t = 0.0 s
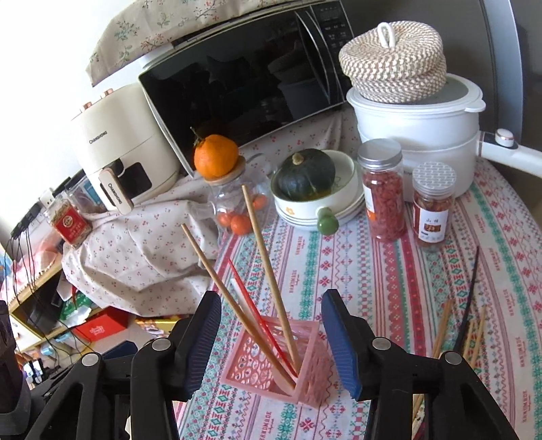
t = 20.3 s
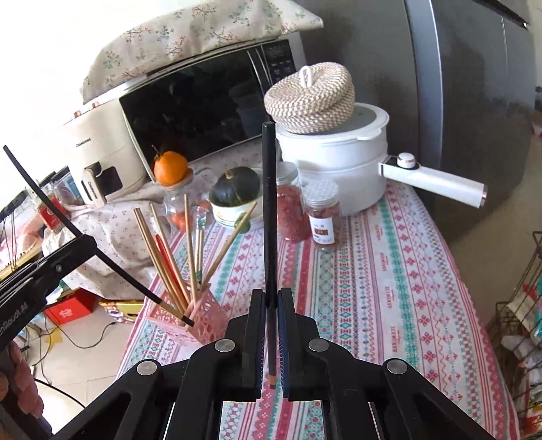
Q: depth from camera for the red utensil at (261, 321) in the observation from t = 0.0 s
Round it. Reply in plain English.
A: Roughly 22 cm from the viewpoint.
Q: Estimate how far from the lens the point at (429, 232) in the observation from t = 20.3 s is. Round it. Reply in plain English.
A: The camera is 41 cm from the point at (429, 232) in the observation from t = 20.3 s.
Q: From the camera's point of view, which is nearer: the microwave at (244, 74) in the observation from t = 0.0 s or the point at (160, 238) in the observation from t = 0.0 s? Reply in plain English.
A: It looks like the microwave at (244, 74) in the observation from t = 0.0 s is nearer.
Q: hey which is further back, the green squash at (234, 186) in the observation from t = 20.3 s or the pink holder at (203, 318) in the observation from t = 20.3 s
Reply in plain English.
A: The more distant is the green squash.
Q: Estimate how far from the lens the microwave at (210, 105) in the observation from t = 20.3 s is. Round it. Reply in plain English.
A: Its depth is about 56 cm.
